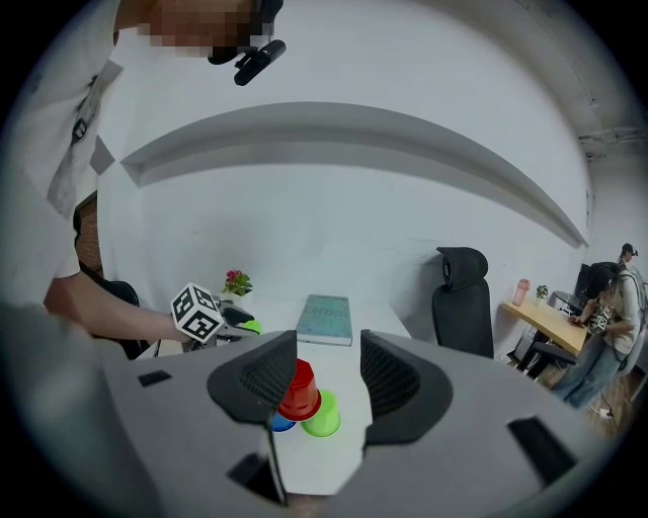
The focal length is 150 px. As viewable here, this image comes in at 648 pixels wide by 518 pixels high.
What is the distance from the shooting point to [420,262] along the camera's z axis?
24.41 inches

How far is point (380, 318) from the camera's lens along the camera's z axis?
554 millimetres

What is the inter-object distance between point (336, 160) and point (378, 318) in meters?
0.627

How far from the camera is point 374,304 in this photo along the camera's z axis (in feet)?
2.156

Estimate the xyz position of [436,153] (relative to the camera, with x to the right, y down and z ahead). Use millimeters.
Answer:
(475, -457, 504)

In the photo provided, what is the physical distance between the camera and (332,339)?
0.413 meters

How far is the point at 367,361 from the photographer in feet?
0.316

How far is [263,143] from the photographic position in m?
0.505

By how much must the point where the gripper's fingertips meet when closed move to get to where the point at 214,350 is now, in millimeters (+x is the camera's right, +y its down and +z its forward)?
(-57, -1, -40)

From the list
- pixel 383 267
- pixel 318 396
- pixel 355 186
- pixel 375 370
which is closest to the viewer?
pixel 375 370

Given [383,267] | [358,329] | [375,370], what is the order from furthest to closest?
[383,267] > [358,329] > [375,370]

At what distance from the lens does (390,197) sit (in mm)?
559

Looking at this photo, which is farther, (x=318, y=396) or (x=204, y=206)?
(x=204, y=206)

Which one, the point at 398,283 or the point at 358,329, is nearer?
the point at 358,329

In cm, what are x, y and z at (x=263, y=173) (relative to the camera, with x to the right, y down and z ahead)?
(-25.2, -33.6, 53.7)

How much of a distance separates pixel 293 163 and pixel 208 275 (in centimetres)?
65.0

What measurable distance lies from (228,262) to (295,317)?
1.291 ft

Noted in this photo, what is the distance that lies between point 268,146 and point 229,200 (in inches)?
10.91

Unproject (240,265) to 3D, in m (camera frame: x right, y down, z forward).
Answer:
(-0.386, 0.032, 0.627)

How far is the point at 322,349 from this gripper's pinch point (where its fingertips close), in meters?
0.356

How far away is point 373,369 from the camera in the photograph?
0.292 feet

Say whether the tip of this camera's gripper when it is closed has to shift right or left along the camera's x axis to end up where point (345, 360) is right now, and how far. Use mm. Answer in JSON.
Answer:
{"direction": "right", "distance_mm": 55}

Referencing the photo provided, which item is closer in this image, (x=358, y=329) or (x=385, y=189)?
(x=358, y=329)

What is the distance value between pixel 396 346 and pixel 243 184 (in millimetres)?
700

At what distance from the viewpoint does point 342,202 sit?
0.565m

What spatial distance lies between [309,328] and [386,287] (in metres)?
0.386

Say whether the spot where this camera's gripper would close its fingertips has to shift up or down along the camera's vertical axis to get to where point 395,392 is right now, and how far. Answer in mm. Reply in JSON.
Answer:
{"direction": "down", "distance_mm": 22}
